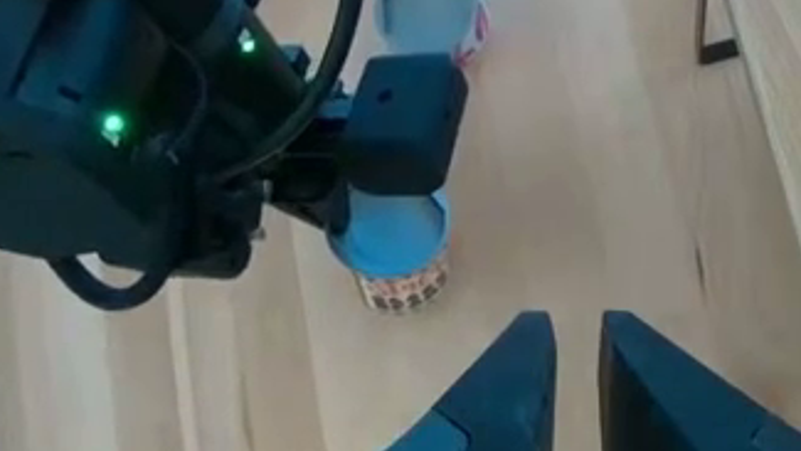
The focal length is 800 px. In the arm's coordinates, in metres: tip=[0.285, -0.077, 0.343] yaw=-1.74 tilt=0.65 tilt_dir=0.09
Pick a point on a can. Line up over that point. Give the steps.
Can: pixel (432, 16)
Going straight down, the gripper lands at: (630, 399)
Error right in the picture ≈ -0.111 m
Error up in the picture ≈ 0.232 m
Picture right, in the arm's axes = (cos(yaw), sin(yaw)) = (cos(-1.74), sin(-1.74)) = (-0.168, -0.986)
Picture up, in the arm's axes = (-sin(yaw), cos(yaw)) = (0.986, -0.168)
Move = error right × picture right + error up × picture up = -0.111 × (-0.168, -0.986) + 0.232 × (0.986, -0.168) = (0.247, 0.070) m
New position = tip + move = (0.285, -0.077) + (0.247, 0.070) = (0.532, -0.007) m
Distance to move = √(0.247² + 0.070²) = 0.257 m
Lined up to begin with (within 0.02 m)? 0.257 ≥ 0.02, so no
